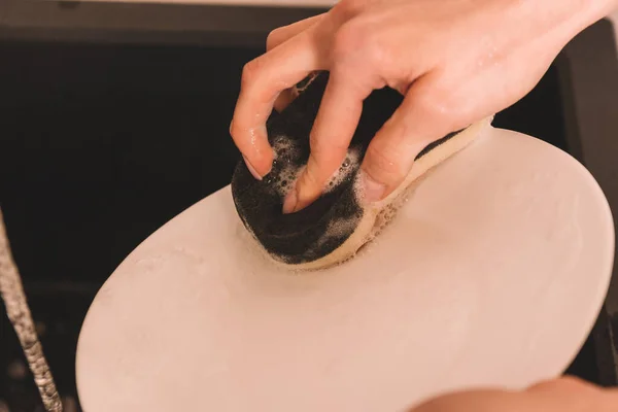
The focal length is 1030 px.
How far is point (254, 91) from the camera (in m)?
0.425
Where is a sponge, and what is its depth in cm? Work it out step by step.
Pixel: (339, 198)
Edges: (250, 233), (489, 119)
Apparent size = √((489 - 250)² + (233 - 119)²) = 265 px
True size ≈ 11.5 cm
Distance = focal length × true size / apparent size = 1030 × 11.5 / 265 = 44.7 cm
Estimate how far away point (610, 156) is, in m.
0.481
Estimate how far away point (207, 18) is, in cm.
55.1
